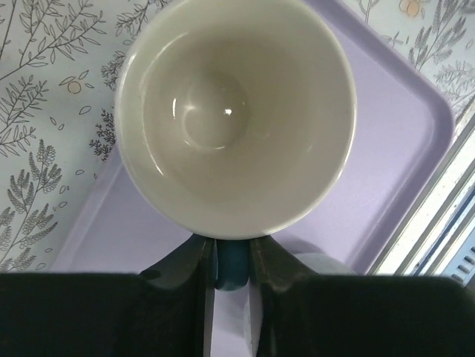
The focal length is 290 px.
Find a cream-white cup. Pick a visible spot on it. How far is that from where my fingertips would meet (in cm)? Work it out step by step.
Where the fingertips would meet: at (231, 218), depth ≈ 14.9 cm
Cream-white cup: at (236, 97), depth ≈ 14.4 cm
Forward = object depth − fingertip depth = 14.4 − 14.9 = -0.5 cm
Right of the fingertips ≈ 0.2 cm
Down from the fingertips ≈ -6.1 cm
Distance = √(forward² + right² + down²) = √((-0.5)² + 0.2² + (-6.1)²) = 6.1 cm
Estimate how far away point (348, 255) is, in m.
0.249
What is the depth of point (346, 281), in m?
0.033
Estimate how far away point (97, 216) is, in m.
0.193
